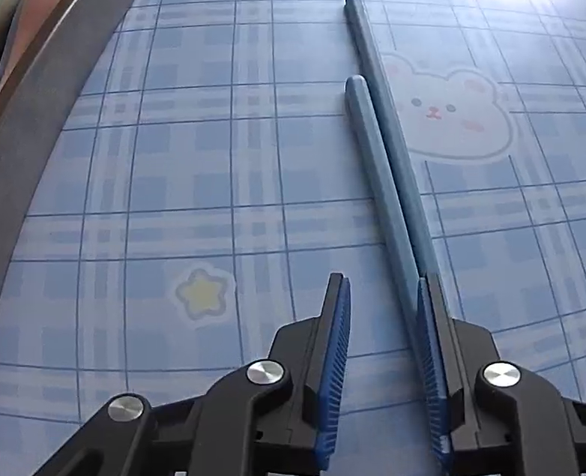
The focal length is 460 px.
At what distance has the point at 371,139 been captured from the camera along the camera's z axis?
15.2cm

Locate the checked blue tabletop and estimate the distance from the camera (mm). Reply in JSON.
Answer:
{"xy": [571, 211], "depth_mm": 149}

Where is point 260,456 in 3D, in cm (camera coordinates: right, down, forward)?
(-0.6, 3.5, 6.8)

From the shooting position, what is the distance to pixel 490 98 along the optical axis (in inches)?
6.63

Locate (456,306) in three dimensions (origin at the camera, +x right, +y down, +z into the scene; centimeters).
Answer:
(5.0, 2.2, 13.6)

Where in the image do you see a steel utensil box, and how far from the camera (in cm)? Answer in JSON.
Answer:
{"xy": [32, 89], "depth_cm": 12.4}

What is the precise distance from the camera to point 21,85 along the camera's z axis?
0.12 m

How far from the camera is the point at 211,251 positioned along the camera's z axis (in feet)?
0.46

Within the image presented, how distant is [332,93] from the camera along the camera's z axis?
0.544 feet

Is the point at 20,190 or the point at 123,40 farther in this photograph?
the point at 123,40

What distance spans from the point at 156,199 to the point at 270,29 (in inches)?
3.41

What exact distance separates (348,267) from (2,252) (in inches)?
4.43

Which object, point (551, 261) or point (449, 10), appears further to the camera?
point (449, 10)

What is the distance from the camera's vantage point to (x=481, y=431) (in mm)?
68

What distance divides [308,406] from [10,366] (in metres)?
0.10

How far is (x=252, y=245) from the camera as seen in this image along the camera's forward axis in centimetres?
14.2

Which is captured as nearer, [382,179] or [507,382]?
[507,382]

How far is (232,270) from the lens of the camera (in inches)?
5.46

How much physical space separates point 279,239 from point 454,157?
0.07 m
